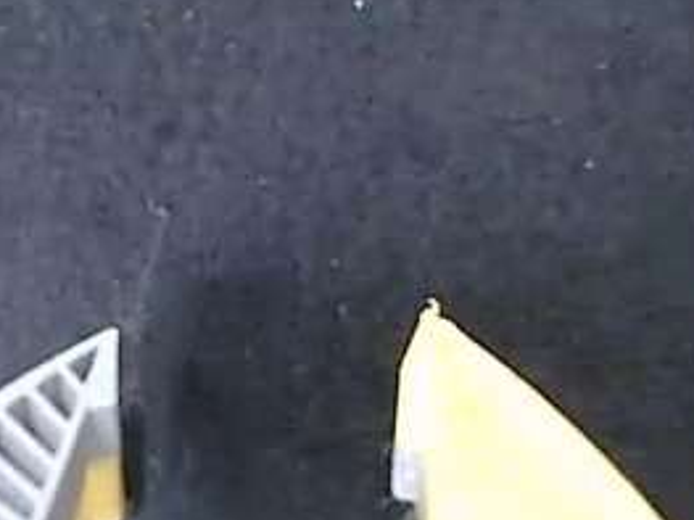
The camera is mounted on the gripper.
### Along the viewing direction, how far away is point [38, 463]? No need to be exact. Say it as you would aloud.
Ten centimetres.

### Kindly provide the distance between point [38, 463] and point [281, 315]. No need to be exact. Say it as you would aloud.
Three centimetres.

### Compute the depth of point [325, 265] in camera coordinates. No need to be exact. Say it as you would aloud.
Thirteen centimetres.

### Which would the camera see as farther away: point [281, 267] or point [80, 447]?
Point [281, 267].

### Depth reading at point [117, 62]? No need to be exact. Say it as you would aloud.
Twelve centimetres.

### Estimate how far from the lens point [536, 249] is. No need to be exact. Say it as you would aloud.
Thirteen centimetres.

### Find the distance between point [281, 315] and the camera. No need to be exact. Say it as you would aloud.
Thirteen centimetres.

